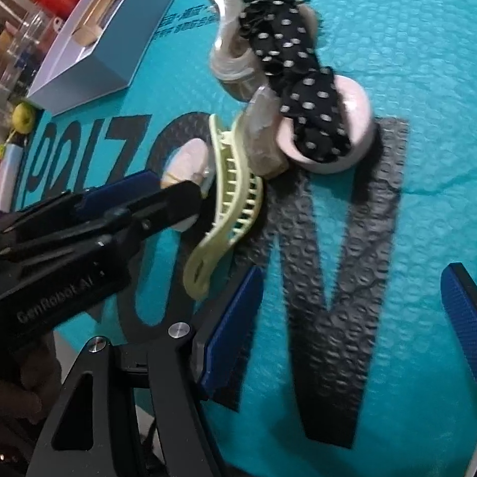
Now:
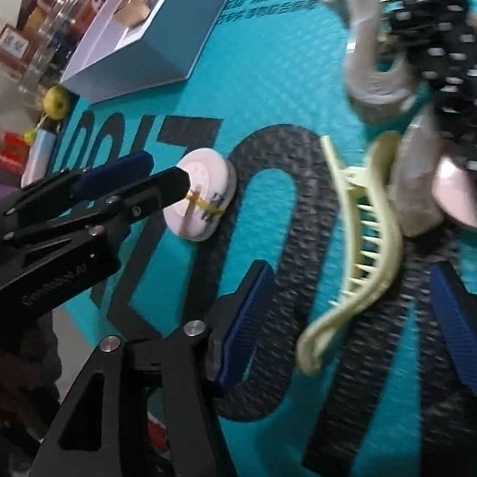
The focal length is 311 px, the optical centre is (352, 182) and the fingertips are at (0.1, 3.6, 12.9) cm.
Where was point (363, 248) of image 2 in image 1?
[227, 190]
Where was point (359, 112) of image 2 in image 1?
[230, 91]
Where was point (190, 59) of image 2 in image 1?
[131, 69]
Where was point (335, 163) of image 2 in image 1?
[215, 131]
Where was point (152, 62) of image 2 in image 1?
[101, 75]
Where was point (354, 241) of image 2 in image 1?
[222, 185]
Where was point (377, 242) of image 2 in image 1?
[235, 184]
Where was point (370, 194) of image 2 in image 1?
[233, 149]
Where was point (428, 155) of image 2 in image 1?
[269, 114]
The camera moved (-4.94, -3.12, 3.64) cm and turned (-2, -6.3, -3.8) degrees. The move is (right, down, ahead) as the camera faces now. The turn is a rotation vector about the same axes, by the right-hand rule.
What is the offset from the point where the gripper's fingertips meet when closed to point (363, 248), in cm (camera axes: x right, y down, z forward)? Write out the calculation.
Same point in image 1: (227, 190)
Lens distortion: too large to triangulate
Estimated depth ≈ 12.3 cm
Right of the camera = (x - centre x) * depth / focal length = (363 - 352) * 12.3 / 311 = 0.4 cm
Down from the camera = (y - centre y) * depth / focal length = (248 - 182) * 12.3 / 311 = 2.6 cm
Offset = (right, down, depth) - fingertips = (0.4, 2.6, 12.3) - (0.1, 3.6, 12.9) = (0.3, -1.0, -0.6) cm
Is that point where the fingertips would close? maybe
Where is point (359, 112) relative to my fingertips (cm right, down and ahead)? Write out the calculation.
Same point in image 1: (230, 91)
Lens distortion: too large to triangulate
Estimated depth ≈ 11.7 cm
Right of the camera = (x - centre x) * depth / focal length = (359 - 352) * 11.7 / 311 = 0.3 cm
Down from the camera = (y - centre y) * depth / focal length = (112 - 182) * 11.7 / 311 = -2.6 cm
Offset = (right, down, depth) - fingertips = (0.3, -2.6, 11.7) - (0.1, 3.6, 12.9) = (0.2, -6.2, -1.2) cm
Is that point where the fingertips would close? no
